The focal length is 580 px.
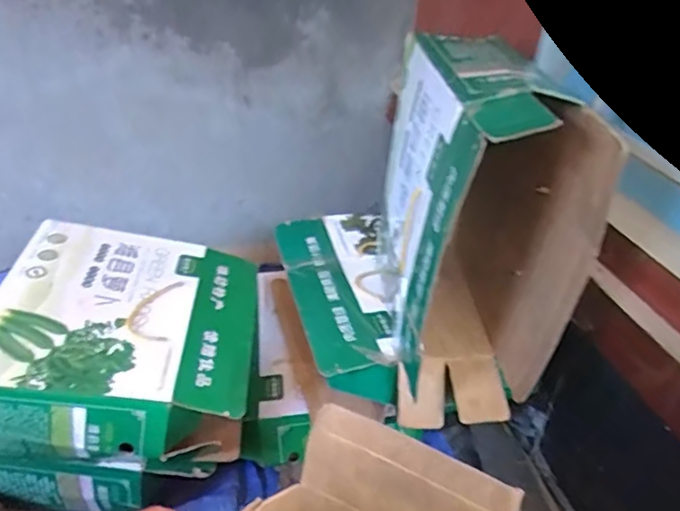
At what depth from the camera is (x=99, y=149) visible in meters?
1.194

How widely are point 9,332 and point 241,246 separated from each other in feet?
2.326

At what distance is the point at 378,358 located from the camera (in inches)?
30.42

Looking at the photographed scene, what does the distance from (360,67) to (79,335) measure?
0.790m

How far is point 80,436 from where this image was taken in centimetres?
70.1

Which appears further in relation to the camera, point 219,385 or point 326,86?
point 326,86

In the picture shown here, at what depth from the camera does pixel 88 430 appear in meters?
0.695

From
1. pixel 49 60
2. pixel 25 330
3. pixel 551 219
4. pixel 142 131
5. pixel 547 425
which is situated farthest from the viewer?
pixel 142 131

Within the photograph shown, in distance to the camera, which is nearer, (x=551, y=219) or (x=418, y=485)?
(x=418, y=485)

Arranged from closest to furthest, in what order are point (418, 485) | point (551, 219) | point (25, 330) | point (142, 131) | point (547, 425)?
1. point (418, 485)
2. point (551, 219)
3. point (25, 330)
4. point (547, 425)
5. point (142, 131)

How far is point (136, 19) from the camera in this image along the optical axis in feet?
3.497

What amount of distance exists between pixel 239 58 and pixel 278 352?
1.943ft

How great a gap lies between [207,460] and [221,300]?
0.235 meters

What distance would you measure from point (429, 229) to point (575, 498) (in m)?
0.500

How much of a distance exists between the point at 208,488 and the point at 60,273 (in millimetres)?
383

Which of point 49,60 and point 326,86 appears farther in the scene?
point 326,86

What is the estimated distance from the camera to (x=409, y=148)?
0.720 metres

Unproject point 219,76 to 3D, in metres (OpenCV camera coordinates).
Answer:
(-0.245, -0.363, 1.164)

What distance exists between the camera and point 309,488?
49.3 centimetres

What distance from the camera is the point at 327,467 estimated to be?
1.564ft

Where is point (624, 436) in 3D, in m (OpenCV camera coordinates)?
(0.373, 0.237, 0.754)

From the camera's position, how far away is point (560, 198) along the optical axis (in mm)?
634

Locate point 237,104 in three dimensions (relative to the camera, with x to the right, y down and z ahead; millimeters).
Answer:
(-216, -319, 1218)
